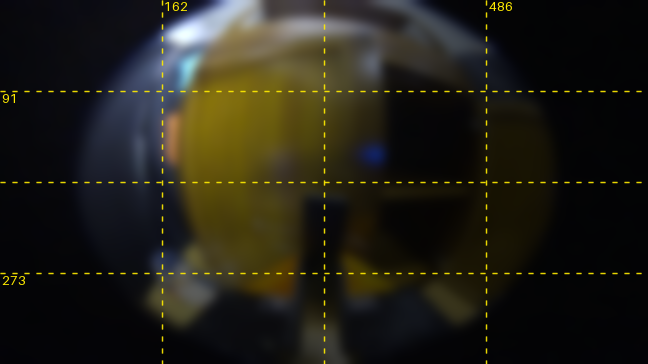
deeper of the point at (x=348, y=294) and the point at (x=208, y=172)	point at (x=208, y=172)
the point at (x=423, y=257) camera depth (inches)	14.7
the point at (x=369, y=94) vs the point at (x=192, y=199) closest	point at (x=369, y=94)
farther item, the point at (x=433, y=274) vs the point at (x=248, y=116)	point at (x=433, y=274)
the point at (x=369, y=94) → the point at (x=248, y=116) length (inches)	4.6
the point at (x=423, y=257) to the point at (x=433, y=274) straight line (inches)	3.0
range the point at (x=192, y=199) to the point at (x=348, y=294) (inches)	9.7
